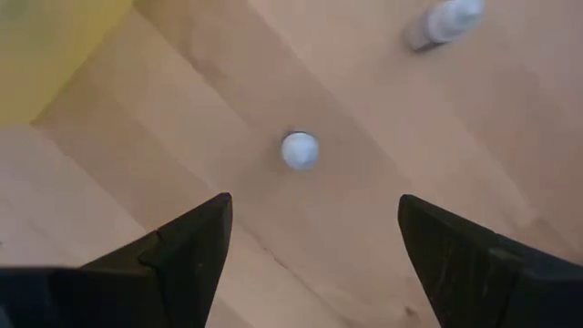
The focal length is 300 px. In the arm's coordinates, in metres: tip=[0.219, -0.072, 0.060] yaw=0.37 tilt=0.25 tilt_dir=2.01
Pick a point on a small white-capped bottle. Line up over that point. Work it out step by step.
Small white-capped bottle: at (450, 18)
Where the gripper would land: (310, 182)
Gap right in the picture ≈ 0.062 m
Gap up in the picture ≈ 0.082 m
Picture right, in the arm's axes = (cos(yaw), sin(yaw)) = (cos(0.37), sin(0.37)) = (0.932, 0.362)
Picture up, in the arm's axes = (-sin(yaw), cos(yaw)) = (-0.362, 0.932)
Move = gap right × picture right + gap up × picture up = 0.062 × (0.932, 0.362) + 0.082 × (-0.362, 0.932) = (0.028, 0.099) m
New position = tip + move = (0.219, -0.072) + (0.028, 0.099) = (0.247, 0.027) m
Length of the move = √(0.028² + 0.099²) = 0.103 m
Lined up before moving (within 0.02 m)? 0.103 ≥ 0.02, so no
